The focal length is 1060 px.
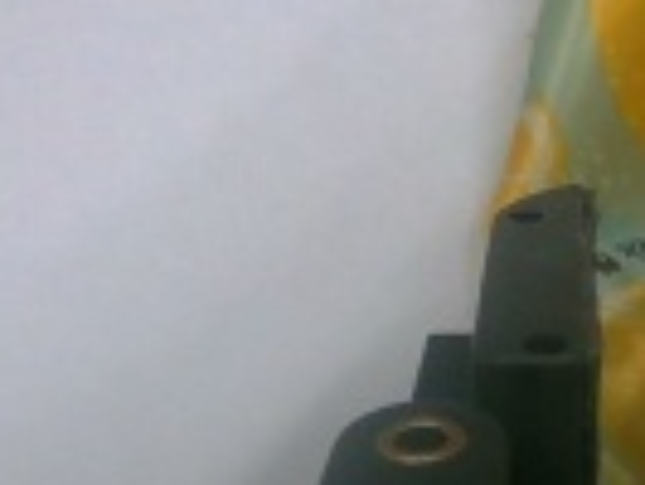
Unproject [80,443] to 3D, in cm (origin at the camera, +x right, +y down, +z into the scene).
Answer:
(-3.1, 2.7, 15.1)

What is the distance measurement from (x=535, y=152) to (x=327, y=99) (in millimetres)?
39

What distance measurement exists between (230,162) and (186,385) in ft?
0.124

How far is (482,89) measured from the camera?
174mm

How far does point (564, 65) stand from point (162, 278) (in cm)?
6.7

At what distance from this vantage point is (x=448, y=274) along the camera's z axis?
157 mm

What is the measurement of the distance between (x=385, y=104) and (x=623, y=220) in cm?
4.7

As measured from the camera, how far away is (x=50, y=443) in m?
0.151

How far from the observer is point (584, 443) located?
8.3 centimetres

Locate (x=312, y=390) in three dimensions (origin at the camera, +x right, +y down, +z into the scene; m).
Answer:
(-0.001, 0.020, 0.150)

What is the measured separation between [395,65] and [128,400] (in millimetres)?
68

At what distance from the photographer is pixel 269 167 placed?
0.171 meters

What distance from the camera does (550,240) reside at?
0.104 metres

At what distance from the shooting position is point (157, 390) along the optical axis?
15.3 cm

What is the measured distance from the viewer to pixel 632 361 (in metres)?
0.122

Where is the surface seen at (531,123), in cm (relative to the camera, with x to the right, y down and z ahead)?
(3.1, -1.8, 15.6)

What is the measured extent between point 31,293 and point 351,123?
53 mm

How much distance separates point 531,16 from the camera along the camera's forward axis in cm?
18.1
